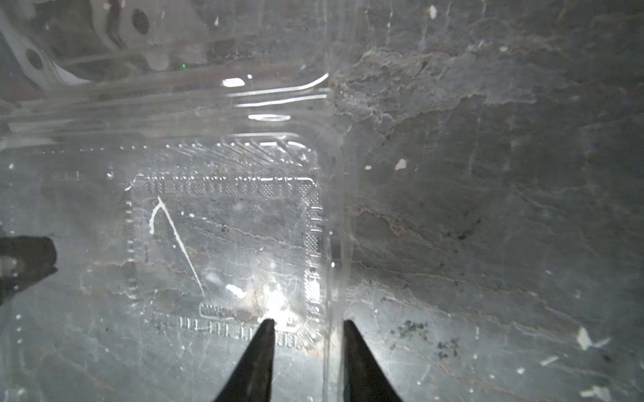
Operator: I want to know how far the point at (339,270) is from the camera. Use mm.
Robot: about 126 millimeters
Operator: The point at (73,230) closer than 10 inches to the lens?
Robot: yes
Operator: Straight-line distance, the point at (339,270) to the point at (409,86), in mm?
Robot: about 96 millimeters
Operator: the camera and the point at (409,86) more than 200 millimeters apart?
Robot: no
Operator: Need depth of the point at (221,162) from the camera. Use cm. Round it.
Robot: about 14 centimeters
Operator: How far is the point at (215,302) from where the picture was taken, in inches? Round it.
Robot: about 6 inches
